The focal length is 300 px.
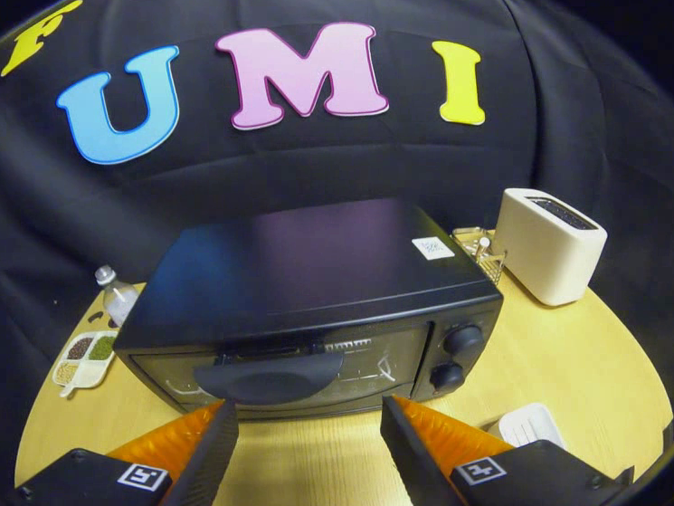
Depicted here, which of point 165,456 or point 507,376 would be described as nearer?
point 165,456

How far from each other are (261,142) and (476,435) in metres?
0.696

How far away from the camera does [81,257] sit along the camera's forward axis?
1.970ft

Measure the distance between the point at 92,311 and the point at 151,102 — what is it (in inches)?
22.48

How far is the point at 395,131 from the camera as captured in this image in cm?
67.6

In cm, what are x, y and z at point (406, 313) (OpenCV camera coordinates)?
(4.7, 4.5, 19.0)

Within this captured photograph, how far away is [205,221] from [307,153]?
0.310 metres

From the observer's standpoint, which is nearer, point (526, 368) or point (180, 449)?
point (180, 449)

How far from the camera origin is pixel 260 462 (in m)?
0.232

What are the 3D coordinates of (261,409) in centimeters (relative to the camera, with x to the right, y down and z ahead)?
(-7.1, 17.6, 24.7)

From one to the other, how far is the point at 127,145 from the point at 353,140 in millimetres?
545

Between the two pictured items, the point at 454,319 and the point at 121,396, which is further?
the point at 121,396

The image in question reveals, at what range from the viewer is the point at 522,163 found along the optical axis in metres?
0.795

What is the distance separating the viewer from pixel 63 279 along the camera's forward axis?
56.7 centimetres

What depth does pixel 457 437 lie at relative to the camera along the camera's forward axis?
90 millimetres

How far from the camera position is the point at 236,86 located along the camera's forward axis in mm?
545

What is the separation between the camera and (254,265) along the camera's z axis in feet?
0.838
